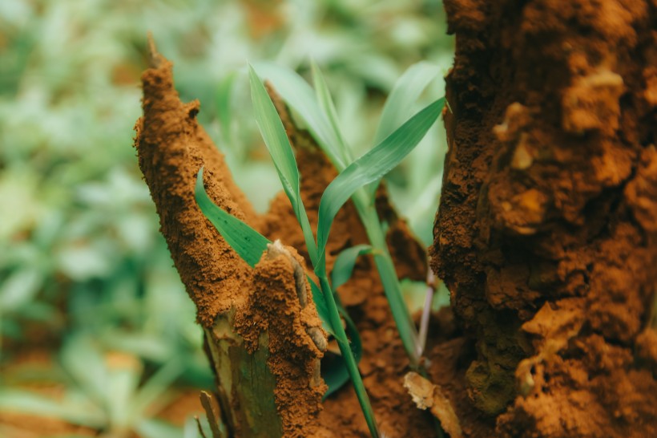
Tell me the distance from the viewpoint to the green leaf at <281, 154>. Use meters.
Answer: about 0.381 meters
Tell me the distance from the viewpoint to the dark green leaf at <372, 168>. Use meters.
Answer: about 0.391 meters
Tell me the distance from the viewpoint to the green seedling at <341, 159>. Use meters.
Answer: about 0.444 meters
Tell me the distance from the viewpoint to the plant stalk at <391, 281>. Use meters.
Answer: about 0.433 meters
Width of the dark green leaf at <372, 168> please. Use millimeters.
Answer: about 13 millimeters
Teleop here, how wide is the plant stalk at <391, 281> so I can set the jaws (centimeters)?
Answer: about 0.8 centimeters
